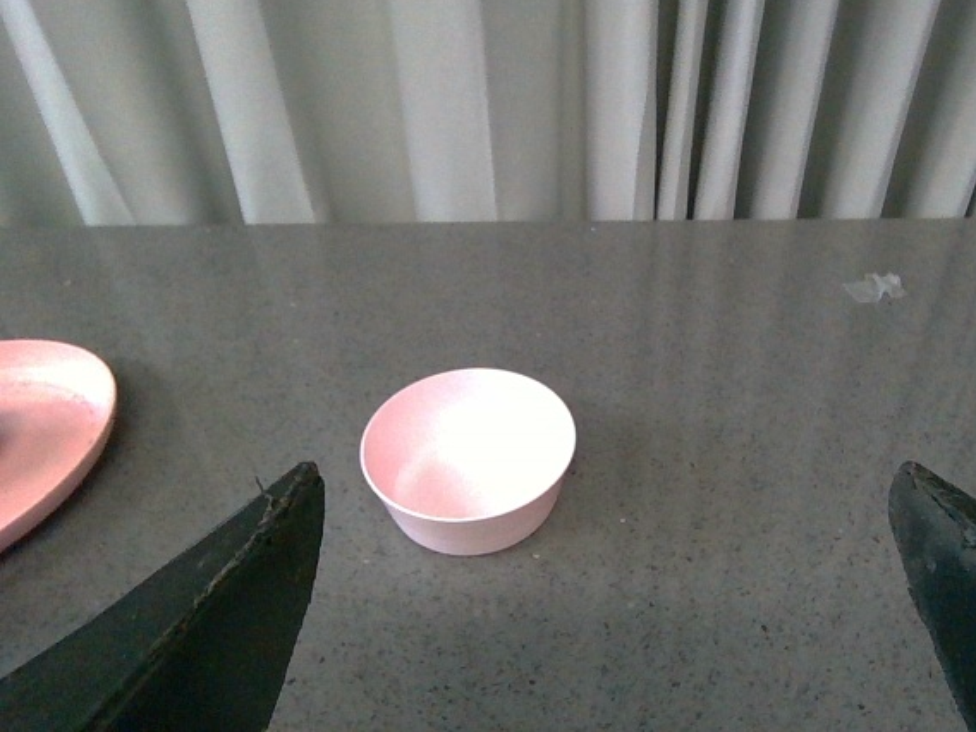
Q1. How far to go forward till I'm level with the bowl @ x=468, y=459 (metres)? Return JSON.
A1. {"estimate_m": 0.247}

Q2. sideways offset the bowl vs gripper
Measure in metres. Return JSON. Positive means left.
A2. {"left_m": 0.059}

